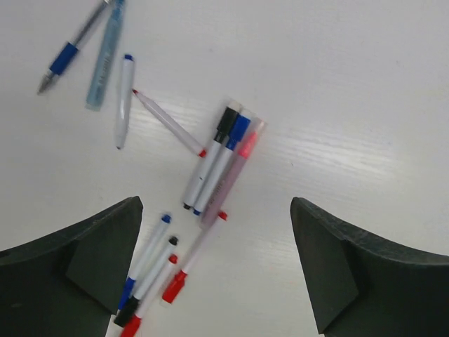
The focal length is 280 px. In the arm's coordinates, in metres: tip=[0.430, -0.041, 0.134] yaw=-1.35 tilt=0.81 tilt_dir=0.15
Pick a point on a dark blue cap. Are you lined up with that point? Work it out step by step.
Dark blue cap: at (242, 122)
Going straight down, the gripper lands at: (211, 179)
Offset right in the picture ≈ 0.030 m
Offset up in the picture ≈ 0.054 m
Picture right, in the arm's axes = (cos(yaw), sin(yaw)) = (cos(-1.35), sin(-1.35)) = (0.219, -0.976)
Picture up, in the arm's axes = (-sin(yaw), cos(yaw)) = (0.976, 0.219)
Move = offset right × picture right + offset up × picture up = 0.030 × (0.219, -0.976) + 0.054 × (0.976, 0.219) = (0.059, -0.017) m
New position = tip + move = (0.430, -0.041) + (0.059, -0.017) = (0.489, -0.058) m
Distance to move = √(0.059² + (-0.017)²) = 0.061 m
Lined up (within 0.02 m)? 0.061 ≥ 0.02, so no
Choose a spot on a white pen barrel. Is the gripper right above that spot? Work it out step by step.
White pen barrel: at (198, 178)
Going straight down, the gripper lands at: (211, 179)
Offset right in the picture ≈ -0.012 m
Offset up in the picture ≈ 0.002 m
Picture right, in the arm's axes = (cos(yaw), sin(yaw)) = (cos(-1.35), sin(-1.35)) = (0.219, -0.976)
Picture up, in the arm's axes = (-sin(yaw), cos(yaw)) = (0.976, 0.219)
Move = offset right × picture right + offset up × picture up = -0.012 × (0.219, -0.976) + 0.002 × (0.976, 0.219) = (-0.001, 0.012) m
New position = tip + move = (0.430, -0.041) + (-0.001, 0.012) = (0.429, -0.029) m
Distance to move = √((-0.001)² + 0.012²) = 0.012 m
Lined up (within 0.02 m)? 0.012 < 0.02, so yes
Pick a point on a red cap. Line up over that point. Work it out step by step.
Red cap: at (178, 282)
Going straight down, the gripper lands at: (211, 179)
Offset right in the picture ≈ -0.033 m
Offset up in the picture ≈ -0.101 m
Picture right, in the arm's axes = (cos(yaw), sin(yaw)) = (cos(-1.35), sin(-1.35)) = (0.219, -0.976)
Picture up, in the arm's axes = (-sin(yaw), cos(yaw)) = (0.976, 0.219)
Move = offset right × picture right + offset up × picture up = -0.033 × (0.219, -0.976) + (-0.101) × (0.976, 0.219) = (-0.106, 0.010) m
New position = tip + move = (0.430, -0.041) + (-0.106, 0.010) = (0.324, -0.031) m
Distance to move = √((-0.106)² + 0.010²) = 0.106 m
Lined up before moving (within 0.02 m)? 0.106 ≥ 0.02, so no
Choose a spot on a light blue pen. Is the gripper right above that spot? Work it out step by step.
Light blue pen: at (97, 90)
Going straight down, the gripper lands at: (211, 179)
Offset right in the picture ≈ -0.100 m
Offset up in the picture ≈ 0.082 m
Picture right, in the arm's axes = (cos(yaw), sin(yaw)) = (cos(-1.35), sin(-1.35)) = (0.219, -0.976)
Picture up, in the arm's axes = (-sin(yaw), cos(yaw)) = (0.976, 0.219)
Move = offset right × picture right + offset up × picture up = -0.100 × (0.219, -0.976) + 0.082 × (0.976, 0.219) = (0.058, 0.116) m
New position = tip + move = (0.430, -0.041) + (0.058, 0.116) = (0.488, 0.075) m
Distance to move = √(0.058² + 0.116²) = 0.130 m
Lined up (within 0.02 m)? 0.130 ≥ 0.02, so no
